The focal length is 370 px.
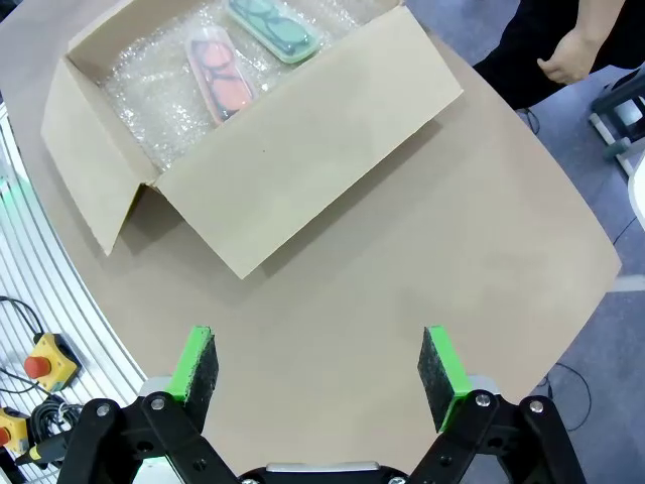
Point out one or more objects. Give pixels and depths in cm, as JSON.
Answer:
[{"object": "pink case", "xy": [220, 80], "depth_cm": 43.2}, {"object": "green case", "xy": [274, 28], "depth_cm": 42.3}]

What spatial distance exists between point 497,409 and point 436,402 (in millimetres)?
25

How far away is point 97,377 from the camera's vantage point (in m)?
0.538

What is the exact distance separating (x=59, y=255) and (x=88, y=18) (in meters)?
0.442

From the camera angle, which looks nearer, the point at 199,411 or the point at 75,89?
the point at 199,411

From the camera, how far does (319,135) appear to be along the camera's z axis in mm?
356

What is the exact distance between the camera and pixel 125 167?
1.053 ft

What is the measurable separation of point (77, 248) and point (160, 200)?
14.3 centimetres

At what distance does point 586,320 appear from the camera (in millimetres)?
413

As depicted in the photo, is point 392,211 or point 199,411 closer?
point 199,411

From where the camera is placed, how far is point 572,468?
0.065 metres

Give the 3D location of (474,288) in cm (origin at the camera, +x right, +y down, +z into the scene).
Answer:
(18.3, 4.8, 41.5)

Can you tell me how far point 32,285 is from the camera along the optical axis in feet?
1.797

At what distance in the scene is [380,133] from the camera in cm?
37.2

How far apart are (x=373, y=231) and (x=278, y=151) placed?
146mm

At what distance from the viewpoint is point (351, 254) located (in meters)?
0.417

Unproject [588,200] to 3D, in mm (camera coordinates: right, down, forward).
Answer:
(1169, -215, 1303)

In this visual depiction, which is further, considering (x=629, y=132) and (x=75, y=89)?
(x=629, y=132)
